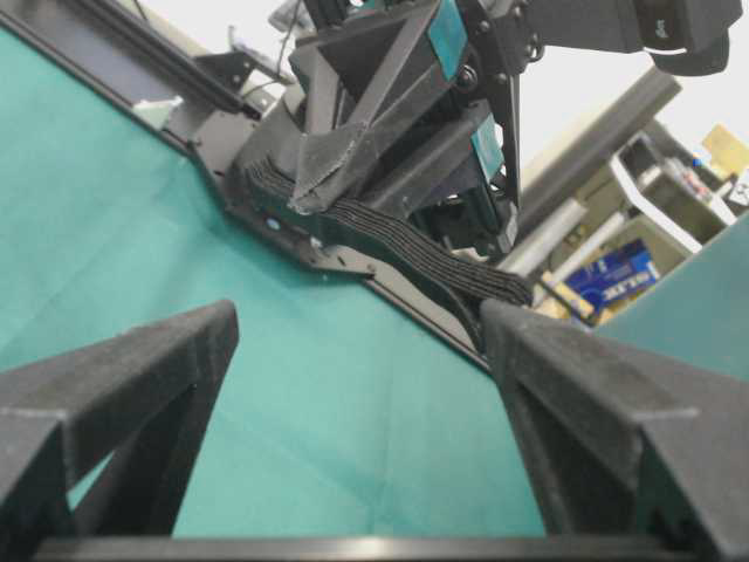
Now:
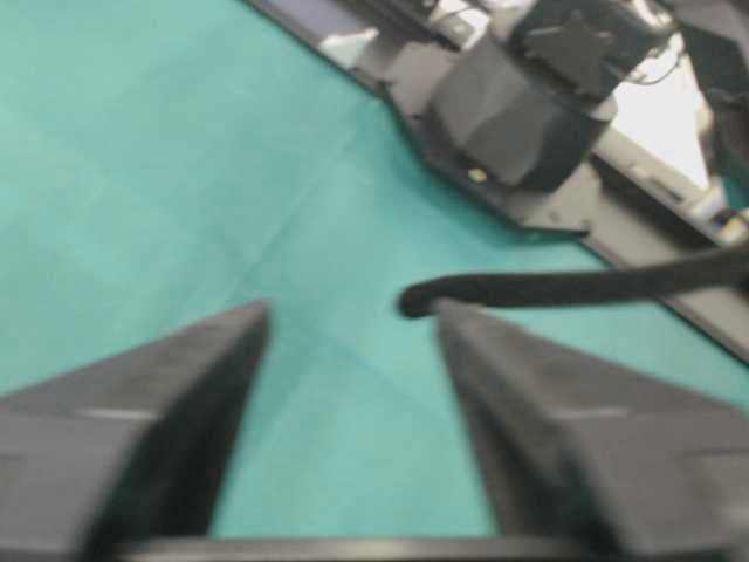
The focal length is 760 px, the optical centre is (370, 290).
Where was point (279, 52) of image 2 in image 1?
[92, 112]
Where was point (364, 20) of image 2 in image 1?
[175, 89]
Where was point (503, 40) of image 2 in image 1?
[293, 109]
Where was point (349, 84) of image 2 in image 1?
[158, 144]
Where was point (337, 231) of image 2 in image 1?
[142, 267]
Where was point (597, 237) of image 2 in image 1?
[378, 280]
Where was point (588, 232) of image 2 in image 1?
[372, 275]
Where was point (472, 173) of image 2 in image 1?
[268, 222]
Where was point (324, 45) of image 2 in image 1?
[137, 108]
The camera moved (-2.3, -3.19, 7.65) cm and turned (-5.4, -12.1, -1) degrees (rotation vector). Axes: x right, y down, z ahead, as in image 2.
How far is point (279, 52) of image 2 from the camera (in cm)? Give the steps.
Match in image 1: (92, 112)
Lens distortion: small
Without the rotation = (92, 112) rotated by (5.4, 12.1, 1) degrees = (262, 42)
Parallax in x = 262 - 279 = -17 px
Pixels from centre = 262 - 370 = -108 px
Depth = (focal length × move right - pixels from centre × move ahead) / parallax = (760 × (-2.3) - (-108) × 7.65) / (-17) = (-1748 - (-826.2)) / (-17) = -921.8 / (-17) = 54.2 cm
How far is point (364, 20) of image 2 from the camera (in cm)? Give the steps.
Match in image 1: (175, 89)
Lens distortion: small
Without the rotation = (175, 89) rotated by (5.4, 12.1, 1) degrees = (341, 15)
Parallax in x = 341 - 364 = -23 px
Pixels from centre = 341 - 370 = -29 px
Depth = (focal length × move right - pixels from centre × move ahead) / parallax = (760 × (-2.3) - (-29) × 7.65) / (-23) = (-1748 - (-221.85)) / (-23) = -1526.15 / (-23) = 66.4 cm
